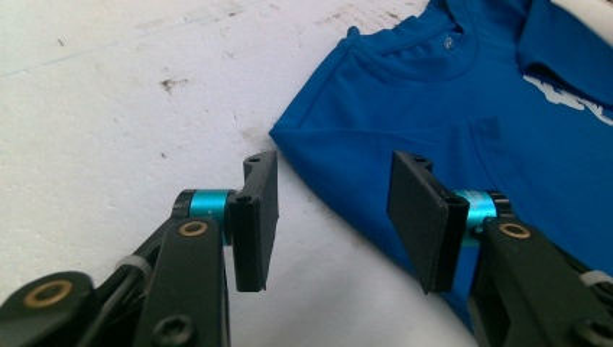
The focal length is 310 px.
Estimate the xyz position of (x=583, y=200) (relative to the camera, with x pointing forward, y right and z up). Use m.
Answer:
(0.170, 0.153, -0.015)

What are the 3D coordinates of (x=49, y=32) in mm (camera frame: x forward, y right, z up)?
(159, -130, 72)

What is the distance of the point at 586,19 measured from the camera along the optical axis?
0.340 m

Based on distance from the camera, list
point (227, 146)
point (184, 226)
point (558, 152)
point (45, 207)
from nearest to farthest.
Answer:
point (184, 226), point (45, 207), point (227, 146), point (558, 152)

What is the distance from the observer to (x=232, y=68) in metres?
0.173

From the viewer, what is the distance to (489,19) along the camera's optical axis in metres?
0.266

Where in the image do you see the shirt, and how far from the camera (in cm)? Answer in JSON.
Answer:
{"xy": [461, 93], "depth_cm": 20.2}

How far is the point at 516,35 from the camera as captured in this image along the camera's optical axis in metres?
0.266

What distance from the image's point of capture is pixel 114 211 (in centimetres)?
11.4

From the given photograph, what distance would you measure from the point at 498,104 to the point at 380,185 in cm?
12.3

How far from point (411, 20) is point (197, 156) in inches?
7.89

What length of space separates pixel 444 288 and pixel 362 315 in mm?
44

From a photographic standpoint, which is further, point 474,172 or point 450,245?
point 474,172

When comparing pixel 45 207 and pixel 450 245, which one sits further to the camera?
pixel 45 207

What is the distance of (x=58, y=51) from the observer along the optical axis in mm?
152

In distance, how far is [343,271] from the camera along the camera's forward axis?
0.122 m

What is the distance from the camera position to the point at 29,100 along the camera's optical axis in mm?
133

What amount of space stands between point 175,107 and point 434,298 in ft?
0.460
